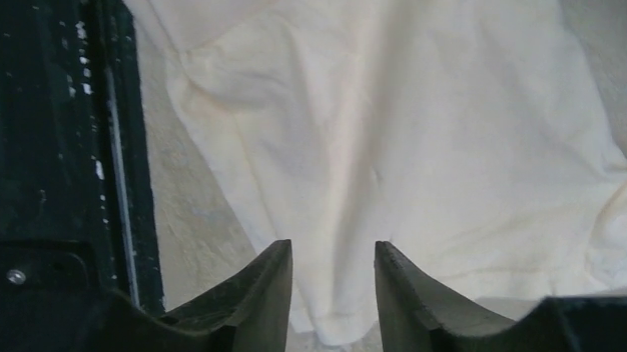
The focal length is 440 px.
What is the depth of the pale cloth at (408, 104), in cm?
20.9
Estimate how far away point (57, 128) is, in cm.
21.4
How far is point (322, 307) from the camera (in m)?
0.25
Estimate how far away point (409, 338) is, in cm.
7.9
